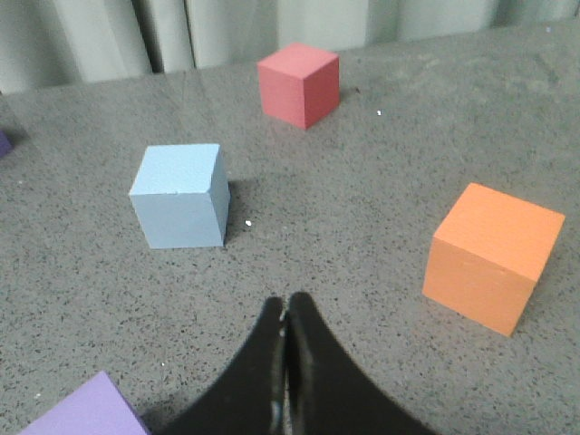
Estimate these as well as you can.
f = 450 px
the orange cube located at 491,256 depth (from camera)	25.5 cm
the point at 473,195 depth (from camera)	29.2 cm
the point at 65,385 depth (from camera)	28.6 cm
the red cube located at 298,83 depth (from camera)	43.4 cm
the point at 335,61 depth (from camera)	45.7 cm
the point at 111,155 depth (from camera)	46.1 cm
